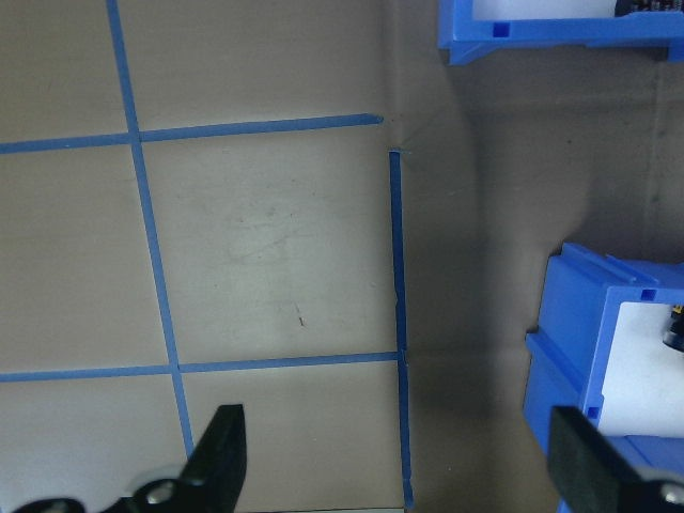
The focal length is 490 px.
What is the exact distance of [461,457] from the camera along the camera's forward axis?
54.6cm

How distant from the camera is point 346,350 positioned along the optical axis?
1.691ft

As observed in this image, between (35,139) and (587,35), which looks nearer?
(587,35)

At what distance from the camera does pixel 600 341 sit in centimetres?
36.2

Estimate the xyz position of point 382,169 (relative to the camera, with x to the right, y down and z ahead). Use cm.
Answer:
(3.3, -8.2, 46.5)

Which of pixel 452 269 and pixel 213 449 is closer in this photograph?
pixel 213 449

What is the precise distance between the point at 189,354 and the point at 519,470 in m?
0.383

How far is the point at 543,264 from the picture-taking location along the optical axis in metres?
0.486

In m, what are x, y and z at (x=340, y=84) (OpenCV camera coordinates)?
(-0.006, -0.155, 0.446)

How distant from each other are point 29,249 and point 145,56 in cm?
22.6

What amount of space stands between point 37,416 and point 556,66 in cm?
63.9

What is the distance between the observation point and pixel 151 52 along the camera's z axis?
0.442 metres

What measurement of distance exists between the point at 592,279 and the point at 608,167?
129 millimetres

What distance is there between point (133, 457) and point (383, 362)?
0.304 m

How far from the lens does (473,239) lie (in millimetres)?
481

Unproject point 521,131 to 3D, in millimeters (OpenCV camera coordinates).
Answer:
(160, -115, 453)

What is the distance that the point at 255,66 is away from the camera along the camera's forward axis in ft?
1.455

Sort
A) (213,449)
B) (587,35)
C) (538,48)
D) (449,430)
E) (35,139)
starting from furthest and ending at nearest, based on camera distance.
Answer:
1. (449,430)
2. (35,139)
3. (538,48)
4. (587,35)
5. (213,449)

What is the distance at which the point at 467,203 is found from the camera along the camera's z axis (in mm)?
471

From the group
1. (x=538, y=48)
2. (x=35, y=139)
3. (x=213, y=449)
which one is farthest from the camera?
(x=35, y=139)

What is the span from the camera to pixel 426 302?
1.638 ft

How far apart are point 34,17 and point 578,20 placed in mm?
448
